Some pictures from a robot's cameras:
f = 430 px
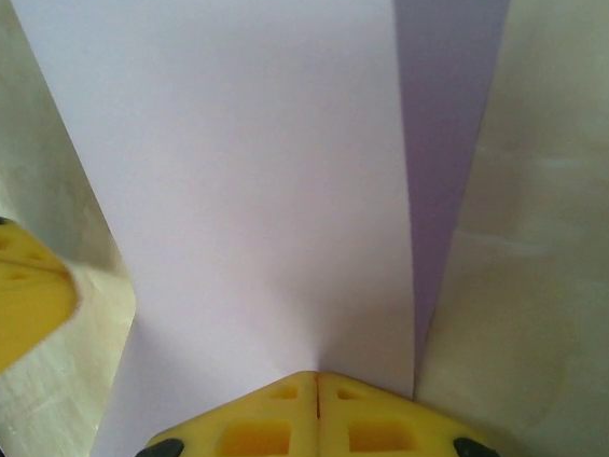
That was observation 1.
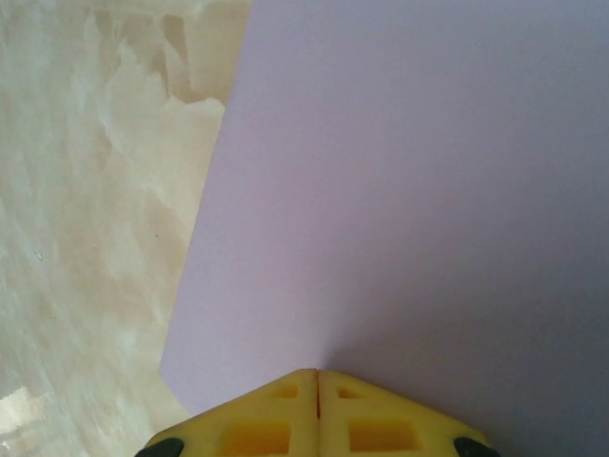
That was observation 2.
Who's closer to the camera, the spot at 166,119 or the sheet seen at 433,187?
the sheet seen at 433,187

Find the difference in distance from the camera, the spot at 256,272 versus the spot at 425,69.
29mm

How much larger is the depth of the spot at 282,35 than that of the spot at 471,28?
23mm

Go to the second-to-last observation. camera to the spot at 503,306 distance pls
64mm

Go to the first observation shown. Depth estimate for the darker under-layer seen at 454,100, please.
63mm

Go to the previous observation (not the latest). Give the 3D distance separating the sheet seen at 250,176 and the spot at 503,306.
57mm

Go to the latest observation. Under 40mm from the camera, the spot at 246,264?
no

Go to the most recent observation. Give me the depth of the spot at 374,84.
79mm

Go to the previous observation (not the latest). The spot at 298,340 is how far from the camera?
94mm

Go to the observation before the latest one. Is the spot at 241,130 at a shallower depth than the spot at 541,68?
no

